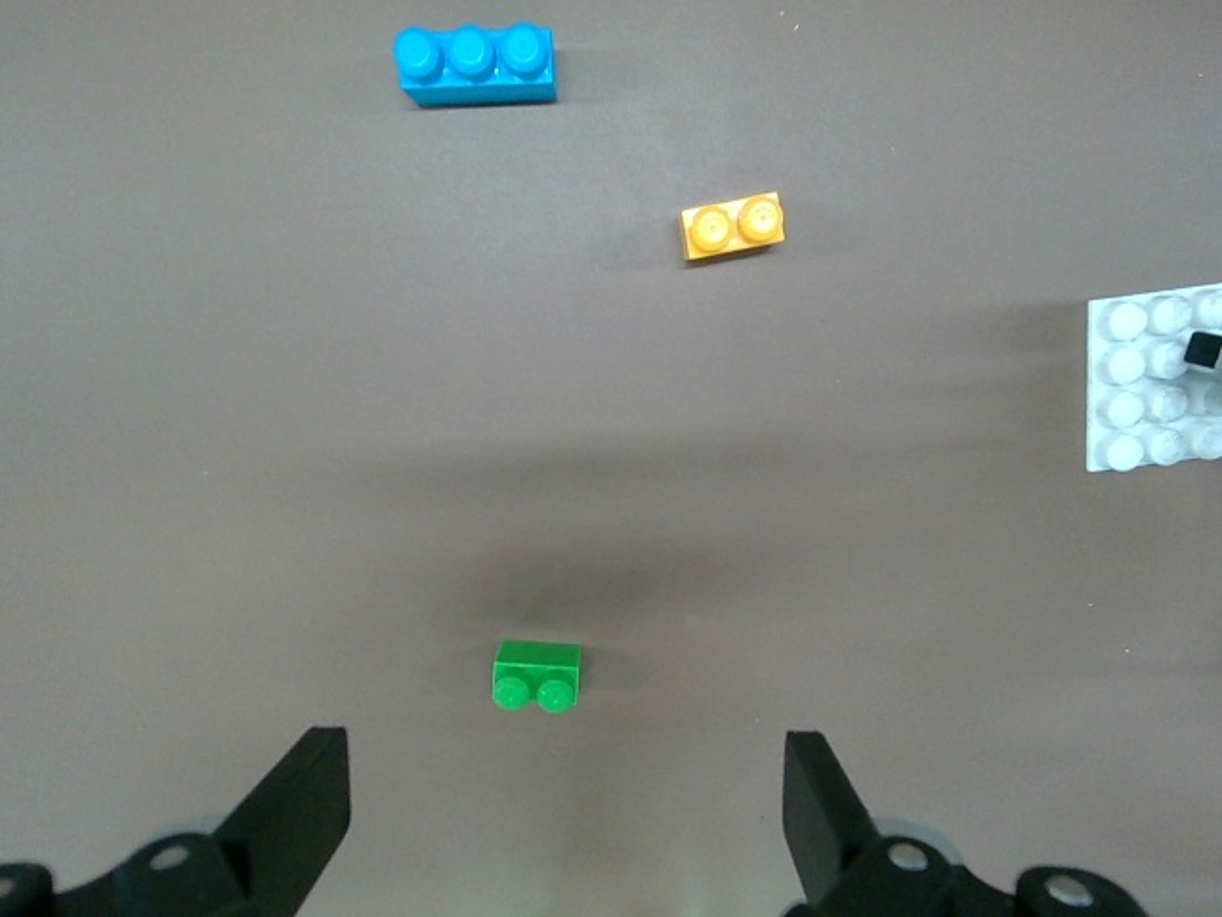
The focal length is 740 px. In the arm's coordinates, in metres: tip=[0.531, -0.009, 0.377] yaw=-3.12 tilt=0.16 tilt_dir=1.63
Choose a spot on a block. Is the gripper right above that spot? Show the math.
Block: pixel (472, 65)
Going straight down, the gripper lands at: (599, 421)
Error right in the image ≈ -0.070 m
Error up in the image ≈ 0.225 m
Image right, in the arm's axes = (cos(yaw), sin(yaw)) = (cos(-3.12), sin(-3.12)) = (-1.000, -0.022)
Image up, in the arm's axes = (-sin(yaw), cos(yaw)) = (0.022, -1.000)
Move = error right · image right + error up · image up = -0.070 · (-1.000, -0.022) + 0.225 · (0.022, -1.000) = (0.075, -0.223) m
Goal = tip + move = (0.531, -0.009) + (0.075, -0.223) = (0.606, -0.232) m
Length of the move = √(0.075² + (-0.223)²) = 0.235 m
Lined up (within 0.02 m)? 0.235 ≥ 0.02, so no
